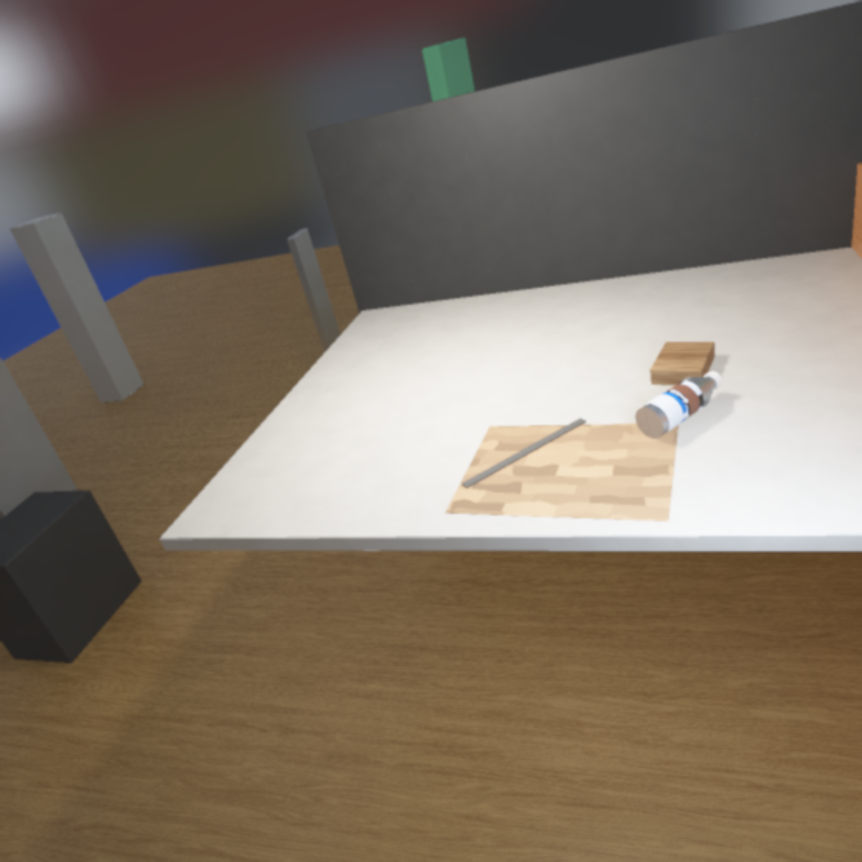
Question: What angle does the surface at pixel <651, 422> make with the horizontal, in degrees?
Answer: 89°

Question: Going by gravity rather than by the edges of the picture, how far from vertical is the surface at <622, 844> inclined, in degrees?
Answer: 90°

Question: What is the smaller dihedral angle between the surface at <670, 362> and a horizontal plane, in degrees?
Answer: 1°

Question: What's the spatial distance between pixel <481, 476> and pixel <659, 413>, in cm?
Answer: 30.2 cm

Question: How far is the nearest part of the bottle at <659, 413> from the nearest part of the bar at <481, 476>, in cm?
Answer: 10.0 cm

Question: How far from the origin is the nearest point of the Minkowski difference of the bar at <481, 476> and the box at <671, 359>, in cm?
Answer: 16.3 cm

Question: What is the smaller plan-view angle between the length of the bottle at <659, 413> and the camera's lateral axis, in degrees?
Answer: 35°

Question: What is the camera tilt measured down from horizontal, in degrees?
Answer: 29°

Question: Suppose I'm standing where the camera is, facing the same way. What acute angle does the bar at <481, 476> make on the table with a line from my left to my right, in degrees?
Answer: 31°

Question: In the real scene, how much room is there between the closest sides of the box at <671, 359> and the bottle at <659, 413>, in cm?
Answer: 2.2 cm

